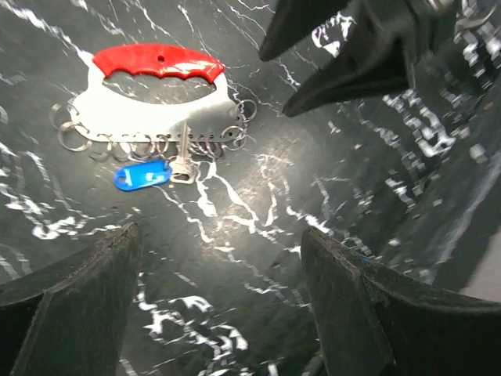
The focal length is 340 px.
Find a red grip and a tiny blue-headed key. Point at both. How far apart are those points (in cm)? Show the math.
Red grip: pixel (163, 60), depth ≈ 30.9 cm
Tiny blue-headed key: pixel (142, 175), depth ≈ 30.0 cm
Gap across the image ≈ 10.7 cm
Depth gap = 30.9 - 30.0 = 0.9 cm
Distance = √(gap across the image² + depth gap²) = √(10.7² + 0.9²) = 10.7 cm
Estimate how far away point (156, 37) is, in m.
0.311
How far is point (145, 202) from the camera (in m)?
0.302
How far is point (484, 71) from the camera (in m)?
0.423
